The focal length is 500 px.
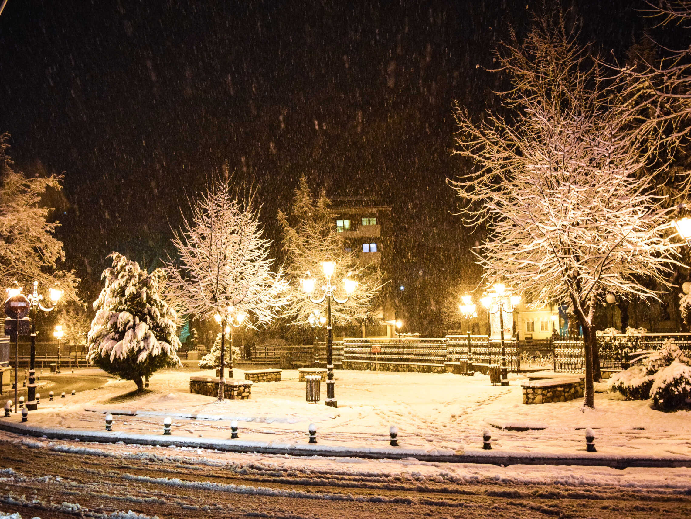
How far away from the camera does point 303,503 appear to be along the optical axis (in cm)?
742

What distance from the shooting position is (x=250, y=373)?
24238mm

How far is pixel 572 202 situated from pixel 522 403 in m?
6.62

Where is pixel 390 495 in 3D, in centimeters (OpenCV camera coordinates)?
(70, 365, 776)

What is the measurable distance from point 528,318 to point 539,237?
50171 mm

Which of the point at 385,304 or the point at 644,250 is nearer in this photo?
the point at 644,250

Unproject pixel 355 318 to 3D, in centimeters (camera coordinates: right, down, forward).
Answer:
(76, 442, 3767)

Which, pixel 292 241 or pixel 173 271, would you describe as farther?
pixel 292 241

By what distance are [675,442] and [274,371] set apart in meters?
18.4

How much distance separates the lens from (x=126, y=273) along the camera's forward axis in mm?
20136

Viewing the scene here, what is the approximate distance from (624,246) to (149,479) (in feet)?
42.9

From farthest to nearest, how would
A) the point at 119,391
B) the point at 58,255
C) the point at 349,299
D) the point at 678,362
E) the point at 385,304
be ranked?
1. the point at 385,304
2. the point at 349,299
3. the point at 58,255
4. the point at 119,391
5. the point at 678,362

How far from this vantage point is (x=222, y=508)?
7.15 meters

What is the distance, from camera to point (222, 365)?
1780cm

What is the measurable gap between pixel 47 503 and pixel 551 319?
222 feet

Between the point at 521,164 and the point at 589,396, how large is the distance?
7317 mm

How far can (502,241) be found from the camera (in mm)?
17688

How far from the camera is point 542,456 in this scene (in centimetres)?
948

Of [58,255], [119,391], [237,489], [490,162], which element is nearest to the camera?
[237,489]

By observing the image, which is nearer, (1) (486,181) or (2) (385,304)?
(1) (486,181)

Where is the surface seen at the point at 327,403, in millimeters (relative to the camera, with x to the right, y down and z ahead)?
(-578, 4590, 15890)

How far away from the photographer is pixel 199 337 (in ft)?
221

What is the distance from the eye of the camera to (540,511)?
6.94 metres
